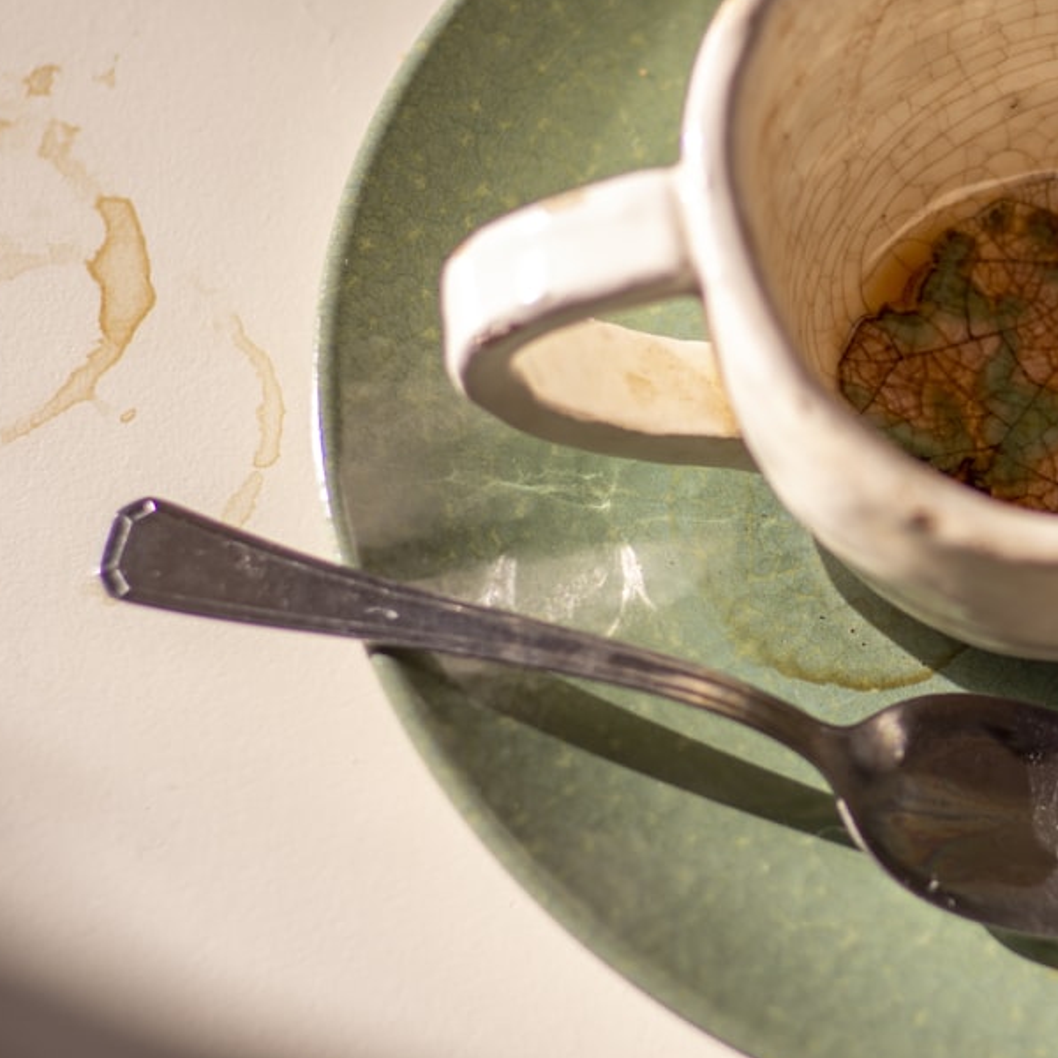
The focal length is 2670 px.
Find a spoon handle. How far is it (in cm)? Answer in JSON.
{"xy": [397, 616], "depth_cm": 30.8}
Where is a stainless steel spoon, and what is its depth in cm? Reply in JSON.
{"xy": [887, 773], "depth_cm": 31.4}
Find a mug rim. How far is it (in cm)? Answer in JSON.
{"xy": [946, 503], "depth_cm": 26.6}
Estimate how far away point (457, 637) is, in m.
0.307
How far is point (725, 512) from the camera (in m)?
0.331
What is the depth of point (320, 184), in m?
0.379
